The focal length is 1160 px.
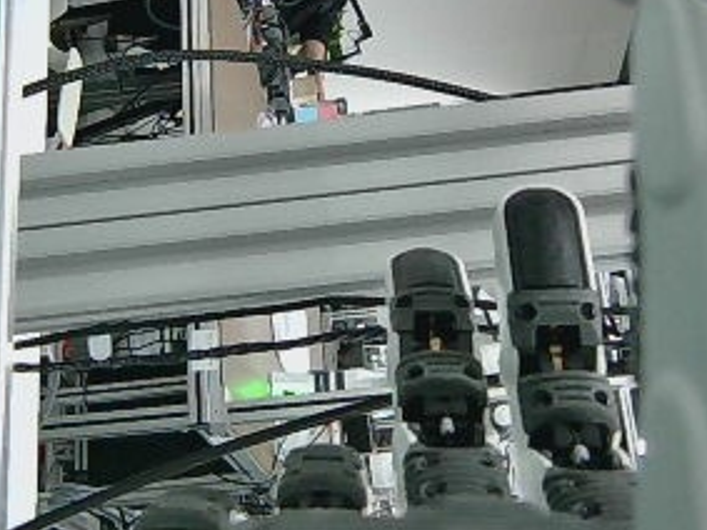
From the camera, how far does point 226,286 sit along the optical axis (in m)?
0.38

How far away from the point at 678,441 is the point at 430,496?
137 millimetres

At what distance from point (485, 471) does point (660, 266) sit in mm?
133

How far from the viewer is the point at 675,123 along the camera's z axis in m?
0.07

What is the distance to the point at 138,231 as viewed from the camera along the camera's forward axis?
0.38m

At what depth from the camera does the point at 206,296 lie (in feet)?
1.25

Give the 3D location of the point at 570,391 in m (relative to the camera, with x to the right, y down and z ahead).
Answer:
(0.041, 0.024, 0.221)

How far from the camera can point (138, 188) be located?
0.38 meters

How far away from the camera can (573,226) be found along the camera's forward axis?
0.25 meters

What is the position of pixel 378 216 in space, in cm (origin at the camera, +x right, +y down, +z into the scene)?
(0.8, -1.6, 38.2)

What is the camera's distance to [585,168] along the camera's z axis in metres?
0.39

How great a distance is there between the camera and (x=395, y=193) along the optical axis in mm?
383

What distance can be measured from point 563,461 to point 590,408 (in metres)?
0.01

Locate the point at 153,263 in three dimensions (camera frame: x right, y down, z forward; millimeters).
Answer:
(-66, 0, 381)

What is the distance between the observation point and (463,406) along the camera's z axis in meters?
0.22

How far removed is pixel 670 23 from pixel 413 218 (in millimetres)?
306
